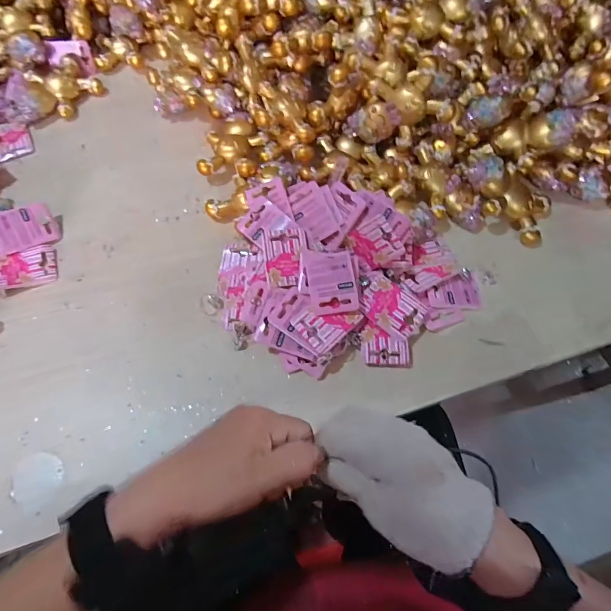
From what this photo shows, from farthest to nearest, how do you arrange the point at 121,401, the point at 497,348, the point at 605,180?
the point at 605,180 → the point at 497,348 → the point at 121,401

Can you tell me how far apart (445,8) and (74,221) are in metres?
0.516

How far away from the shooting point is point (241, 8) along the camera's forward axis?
0.496 m

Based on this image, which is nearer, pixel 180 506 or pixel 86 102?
pixel 180 506

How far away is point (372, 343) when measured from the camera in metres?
0.406

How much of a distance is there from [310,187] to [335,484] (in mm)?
289

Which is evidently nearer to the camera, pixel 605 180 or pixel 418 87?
pixel 418 87

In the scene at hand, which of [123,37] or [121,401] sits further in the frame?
[123,37]

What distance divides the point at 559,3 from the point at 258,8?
38.1 centimetres

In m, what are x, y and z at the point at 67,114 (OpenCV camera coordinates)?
(-0.333, -0.267, 0.535)

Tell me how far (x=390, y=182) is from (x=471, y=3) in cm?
22.9

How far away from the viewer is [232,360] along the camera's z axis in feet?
1.321

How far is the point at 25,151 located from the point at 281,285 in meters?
0.411

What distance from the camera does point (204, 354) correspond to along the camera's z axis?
0.405 metres

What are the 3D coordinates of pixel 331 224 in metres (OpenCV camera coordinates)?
(0.026, -0.086, 0.416)

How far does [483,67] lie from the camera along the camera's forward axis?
0.517 metres

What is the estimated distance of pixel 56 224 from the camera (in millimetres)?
461

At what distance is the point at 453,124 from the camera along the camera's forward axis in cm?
48.5

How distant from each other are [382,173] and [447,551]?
37.9 cm

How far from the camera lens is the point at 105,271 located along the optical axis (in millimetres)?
444

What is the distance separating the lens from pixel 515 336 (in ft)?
1.392

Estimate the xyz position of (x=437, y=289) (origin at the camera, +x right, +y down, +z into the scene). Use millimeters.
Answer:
(143, -19, 439)

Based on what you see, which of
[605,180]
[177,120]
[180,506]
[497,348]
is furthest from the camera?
[177,120]
